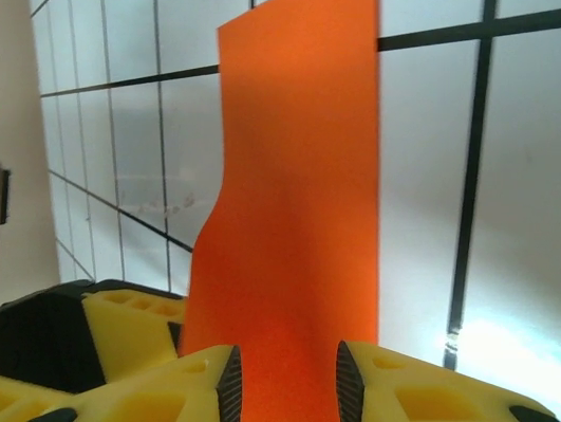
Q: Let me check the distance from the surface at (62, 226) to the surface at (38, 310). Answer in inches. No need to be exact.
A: 17 in
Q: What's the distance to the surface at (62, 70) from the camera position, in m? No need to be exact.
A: 0.44 m
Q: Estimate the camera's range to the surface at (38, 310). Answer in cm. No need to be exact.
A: 16 cm
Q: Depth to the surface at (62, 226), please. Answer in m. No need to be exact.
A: 0.56 m
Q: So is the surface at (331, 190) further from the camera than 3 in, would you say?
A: yep
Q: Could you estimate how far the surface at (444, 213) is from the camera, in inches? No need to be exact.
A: 5 in
